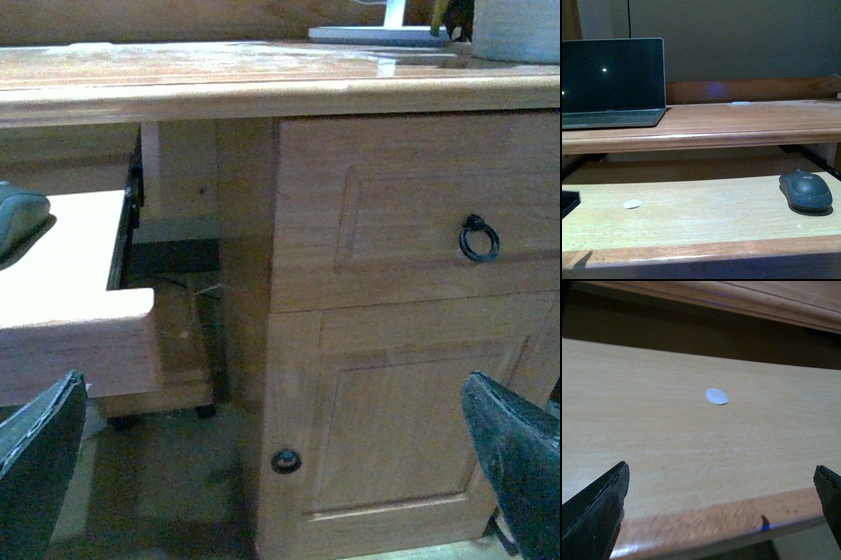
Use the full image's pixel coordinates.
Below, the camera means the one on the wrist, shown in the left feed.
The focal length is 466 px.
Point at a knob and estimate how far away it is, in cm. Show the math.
Pixel: (286, 460)
Edge pixels: (271, 461), (301, 461)
Span in pixels = 301 - 271 = 30 px
Real span ~ 4.4 cm
Depth = focal length * real span / span in pixels = 466 * 4.4 / 30 = 68.3 cm
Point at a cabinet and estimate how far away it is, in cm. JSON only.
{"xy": [420, 349], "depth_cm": 56.3}
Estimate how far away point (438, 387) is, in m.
0.611
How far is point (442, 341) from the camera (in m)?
0.561
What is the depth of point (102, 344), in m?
0.213
